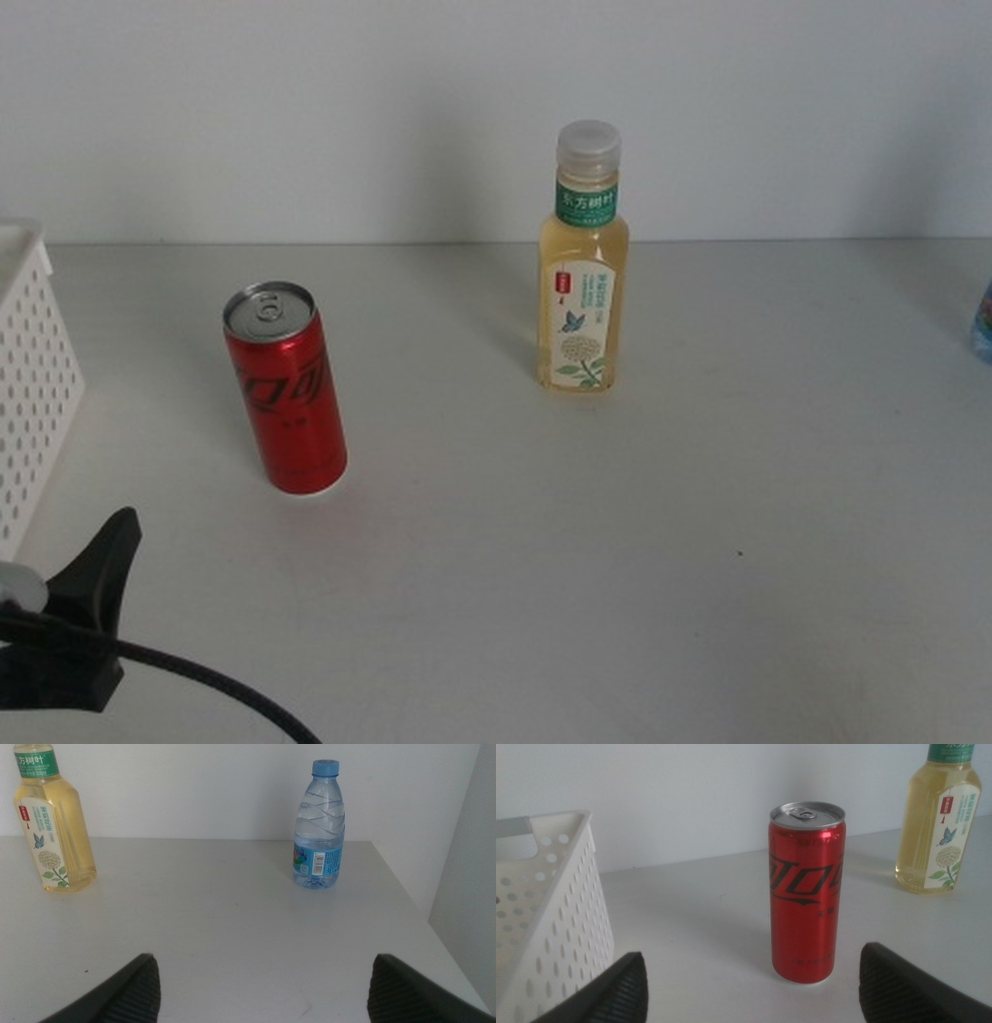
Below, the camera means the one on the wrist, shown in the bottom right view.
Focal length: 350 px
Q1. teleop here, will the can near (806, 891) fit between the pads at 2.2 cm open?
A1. no

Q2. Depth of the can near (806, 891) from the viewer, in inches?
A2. 10.0

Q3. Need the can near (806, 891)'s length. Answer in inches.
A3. 6.2

